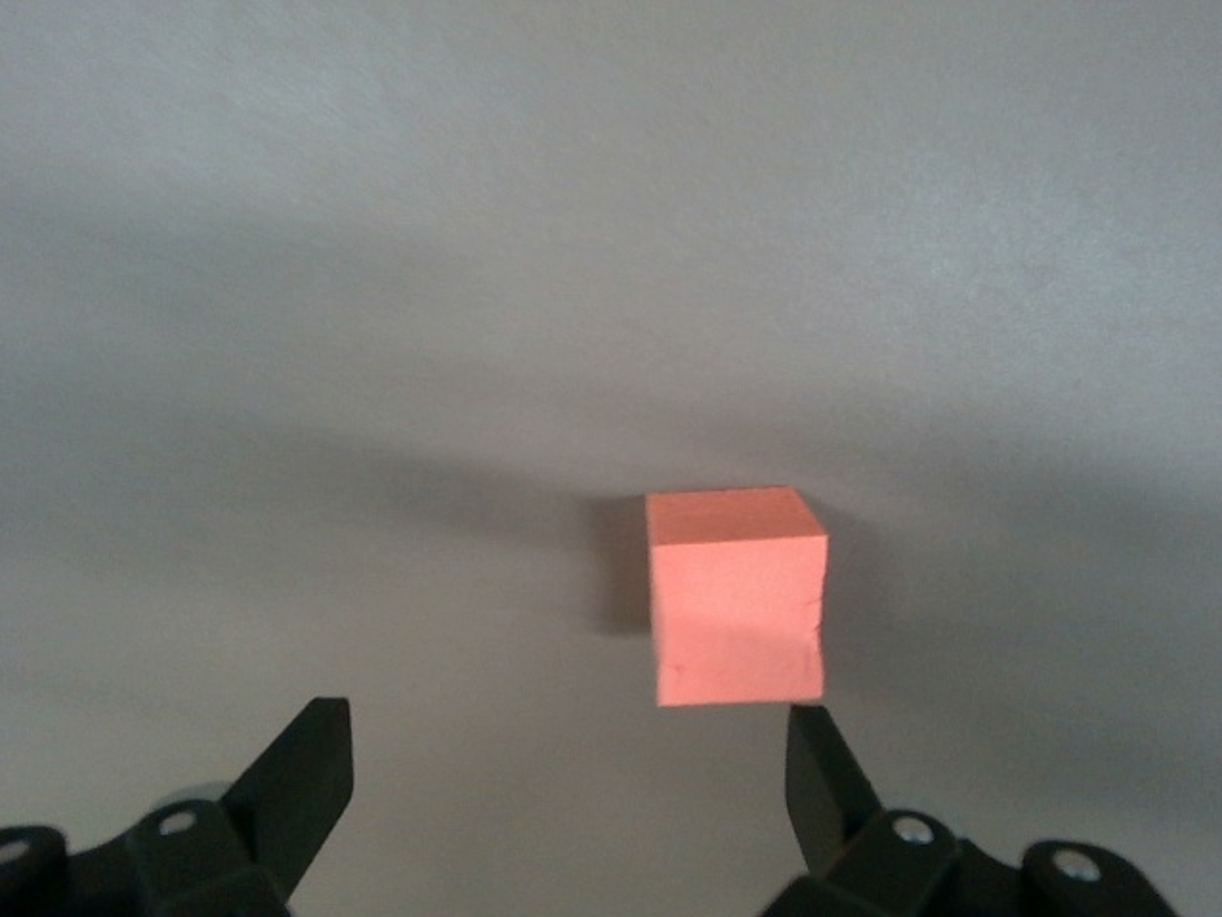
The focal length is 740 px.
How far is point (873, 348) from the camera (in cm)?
27.9
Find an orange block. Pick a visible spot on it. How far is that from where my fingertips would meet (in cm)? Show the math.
Where the fingertips would meet: pixel (570, 746), depth ≈ 16.4 cm
Orange block: pixel (736, 595), depth ≈ 24.2 cm
Ahead = object depth - fingertip depth = 24.2 - 16.4 = 7.8 cm
Right of the fingertips ≈ 4.9 cm
Down from the fingertips ≈ -2.0 cm
Total distance = √(ahead² + right² + down²) = √(7.8² + 4.9² + (-2.0)²) = 9.4 cm
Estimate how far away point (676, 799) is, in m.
0.34
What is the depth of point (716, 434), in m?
0.29
